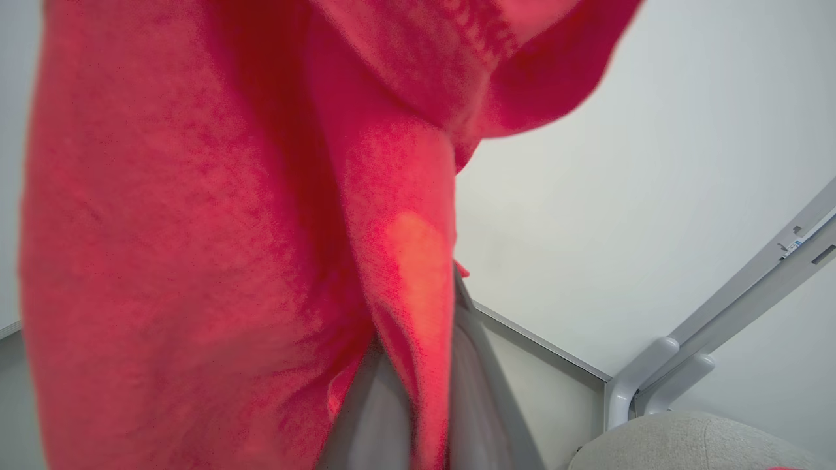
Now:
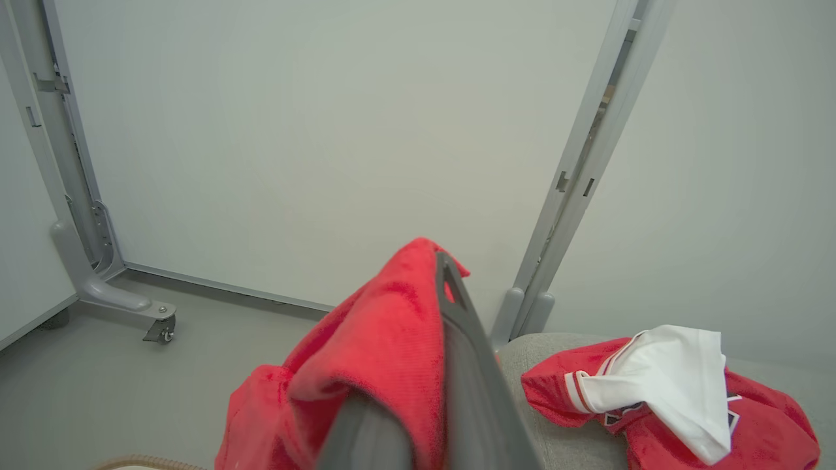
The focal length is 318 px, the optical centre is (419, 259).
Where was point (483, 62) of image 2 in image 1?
[742, 74]
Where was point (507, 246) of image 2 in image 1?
[682, 291]
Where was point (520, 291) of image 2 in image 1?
[675, 344]
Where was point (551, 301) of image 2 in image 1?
[709, 367]
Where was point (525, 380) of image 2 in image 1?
out of view
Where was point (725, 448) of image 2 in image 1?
out of view
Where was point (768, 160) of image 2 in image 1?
out of view
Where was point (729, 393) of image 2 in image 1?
out of view
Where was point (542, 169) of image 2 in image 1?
[768, 217]
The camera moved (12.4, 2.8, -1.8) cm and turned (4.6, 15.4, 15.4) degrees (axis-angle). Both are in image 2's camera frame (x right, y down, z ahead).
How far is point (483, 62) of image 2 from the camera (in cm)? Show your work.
Match in image 1: (742, 74)
Lens distortion: too large to triangulate
Depth by eye ≈ 52.2 cm
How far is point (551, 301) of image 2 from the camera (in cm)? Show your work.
Match in image 1: (709, 367)
Lens distortion: too large to triangulate
Depth by eye ≈ 71.4 cm
